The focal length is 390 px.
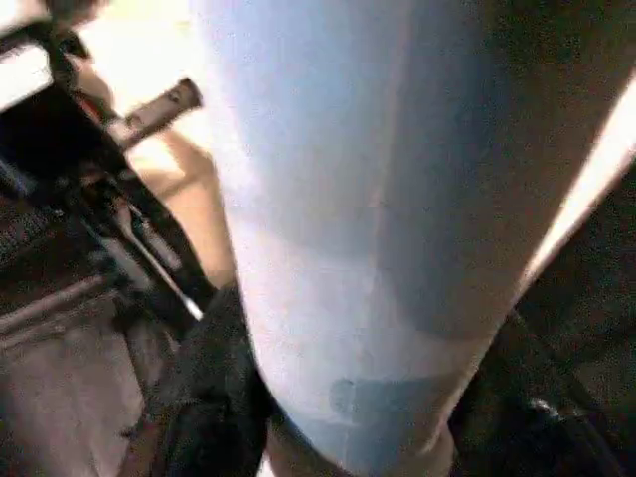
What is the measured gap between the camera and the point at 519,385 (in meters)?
0.070

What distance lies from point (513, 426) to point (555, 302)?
16.3 cm

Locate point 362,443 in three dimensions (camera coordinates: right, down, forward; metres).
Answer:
(0.008, 0.038, 0.074)

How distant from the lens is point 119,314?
0.215 meters

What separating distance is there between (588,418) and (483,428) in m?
0.019

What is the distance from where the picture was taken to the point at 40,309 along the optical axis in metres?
0.218

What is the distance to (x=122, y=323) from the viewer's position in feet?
0.696

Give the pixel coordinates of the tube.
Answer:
(368, 220)

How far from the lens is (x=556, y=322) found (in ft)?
0.660

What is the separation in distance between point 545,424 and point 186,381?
62mm

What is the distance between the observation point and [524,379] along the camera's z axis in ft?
0.229

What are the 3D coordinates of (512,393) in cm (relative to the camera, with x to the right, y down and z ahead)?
(3.5, 2.7, 7.0)

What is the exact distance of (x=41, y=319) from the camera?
0.215m

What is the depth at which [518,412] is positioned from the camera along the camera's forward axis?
6.9cm

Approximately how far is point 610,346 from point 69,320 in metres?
0.285
